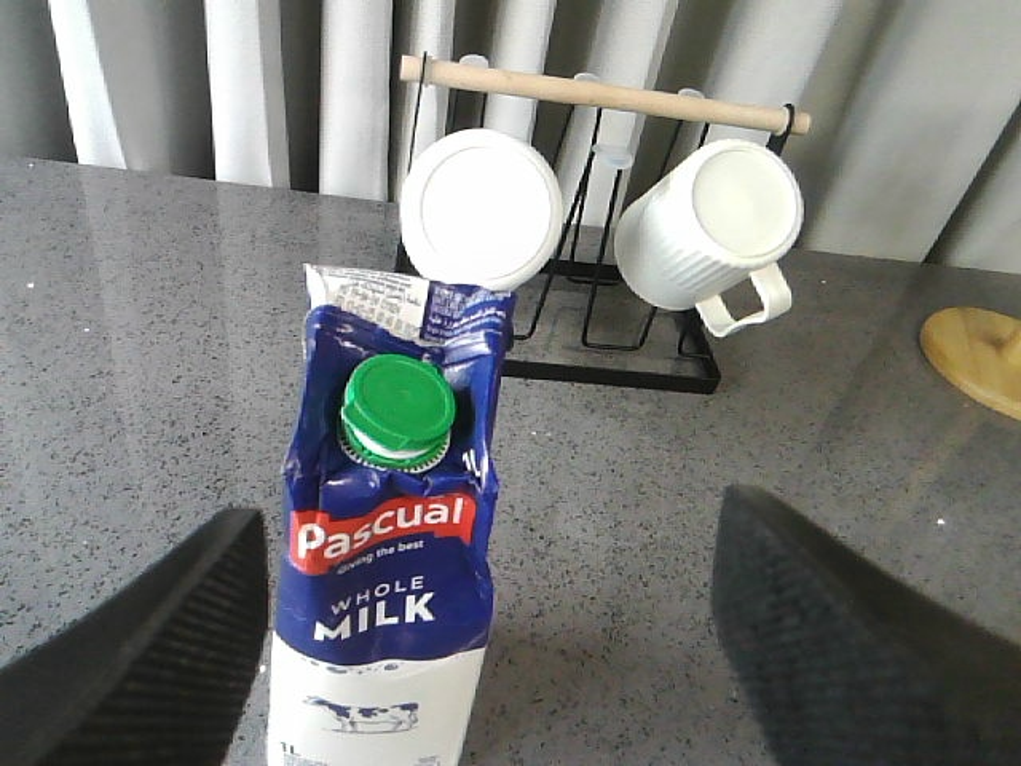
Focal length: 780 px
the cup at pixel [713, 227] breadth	11 cm
